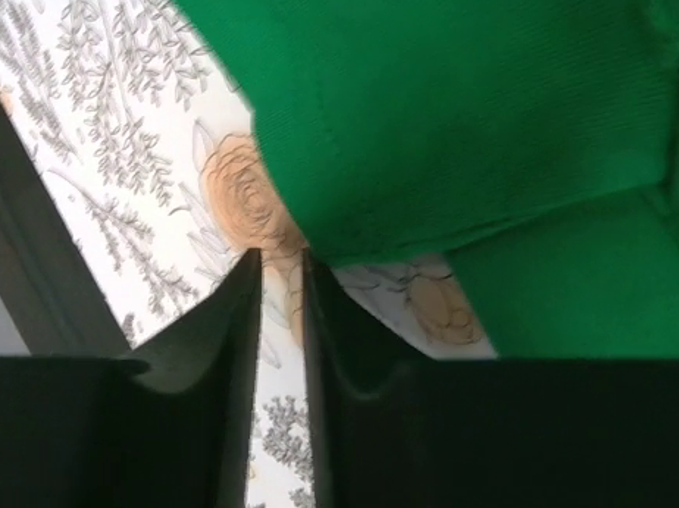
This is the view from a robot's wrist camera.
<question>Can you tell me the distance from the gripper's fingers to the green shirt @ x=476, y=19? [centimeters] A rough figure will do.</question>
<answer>approximately 8 centimeters</answer>
